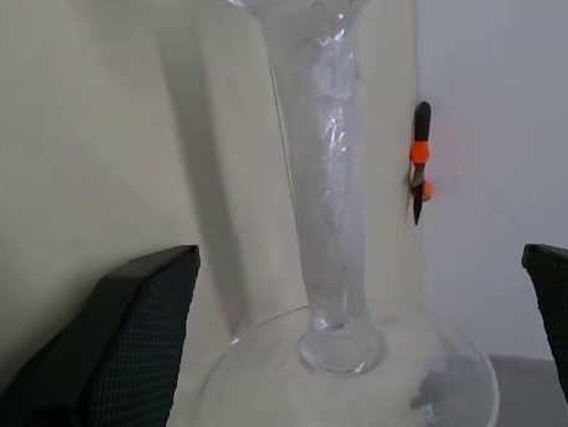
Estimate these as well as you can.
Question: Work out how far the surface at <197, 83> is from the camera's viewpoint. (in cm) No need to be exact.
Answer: 12 centimeters.

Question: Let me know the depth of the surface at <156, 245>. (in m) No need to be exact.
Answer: 0.11 meters.

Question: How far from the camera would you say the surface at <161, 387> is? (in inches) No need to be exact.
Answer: 3 inches.

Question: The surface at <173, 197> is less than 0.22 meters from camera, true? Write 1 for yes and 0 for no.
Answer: 1

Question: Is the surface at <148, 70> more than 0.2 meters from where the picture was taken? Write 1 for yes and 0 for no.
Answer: 0

